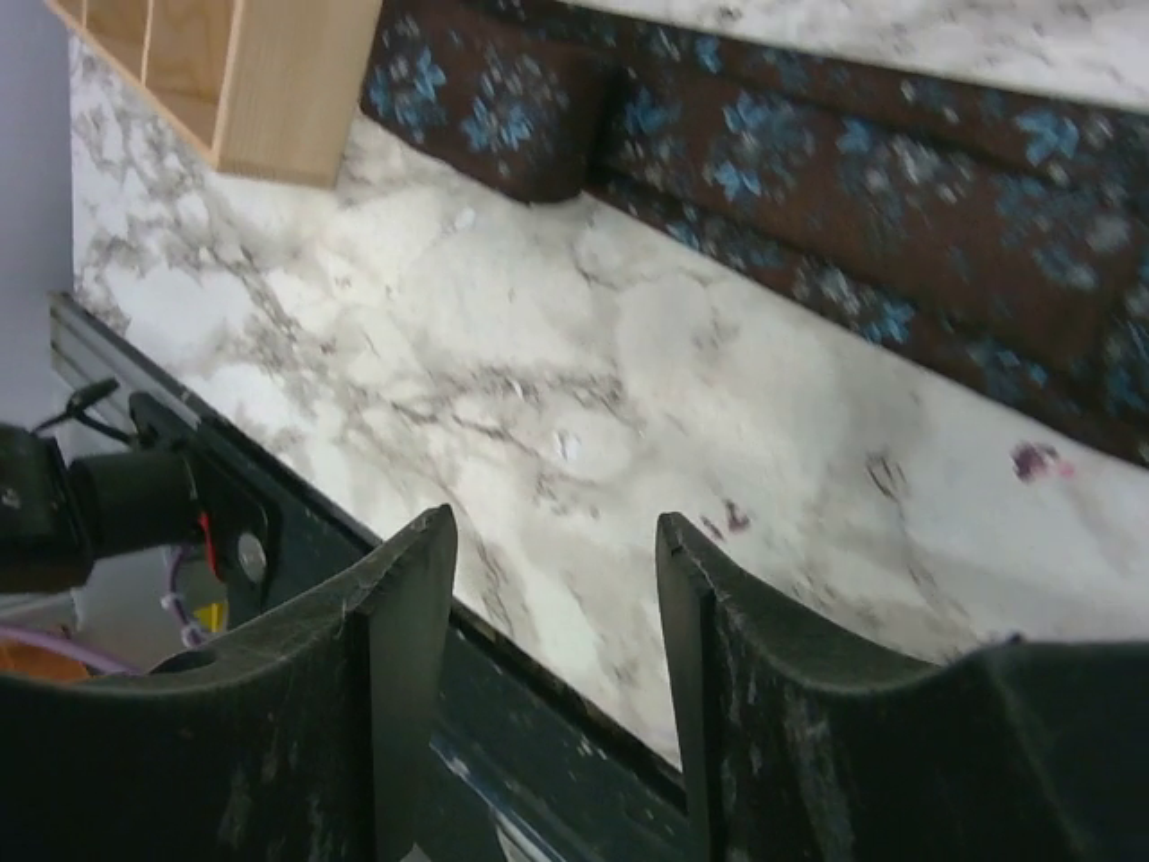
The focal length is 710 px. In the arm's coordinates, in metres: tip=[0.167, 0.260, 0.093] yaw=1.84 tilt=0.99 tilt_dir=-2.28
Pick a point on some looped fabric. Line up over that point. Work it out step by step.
Looped fabric: pixel (952, 219)
Spot straight below the gripper: (735, 478)
Error right in the image ≈ 0.061 m
Error up in the image ≈ 0.065 m
Image right, in the arm's axes = (cos(yaw), sin(yaw)) = (cos(1.84), sin(1.84)) = (-0.266, 0.964)
Image up, in the arm's axes = (-sin(yaw), cos(yaw)) = (-0.964, -0.266)
Move = error right × image right + error up × image up = 0.061 × (-0.266, 0.964) + 0.065 × (-0.964, -0.266) = (-0.079, 0.042) m
Goal = tip + move = (0.167, 0.260) + (-0.079, 0.042) = (0.088, 0.302) m
Distance to move = √((-0.079)² + 0.042²) = 0.089 m
Lined up to begin with (within 0.02 m)? 0.089 ≥ 0.02, so no
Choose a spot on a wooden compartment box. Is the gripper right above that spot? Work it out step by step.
Wooden compartment box: pixel (257, 79)
Spot straight below the gripper: (735, 478)
Error right in the image ≈ -0.171 m
Error up in the image ≈ 0.144 m
Image right, in the arm's axes = (cos(yaw), sin(yaw)) = (cos(1.84), sin(1.84)) = (-0.266, 0.964)
Image up, in the arm's axes = (-sin(yaw), cos(yaw)) = (-0.964, -0.266)
Move = error right × image right + error up × image up = -0.171 × (-0.266, 0.964) + 0.144 × (-0.964, -0.266) = (-0.093, -0.203) m
Goal = tip + move = (0.167, 0.260) + (-0.093, -0.203) = (0.074, 0.057) m
Distance to move = √((-0.093)² + (-0.203)²) = 0.223 m
Lined up (within 0.02 m)? 0.223 ≥ 0.02, so no
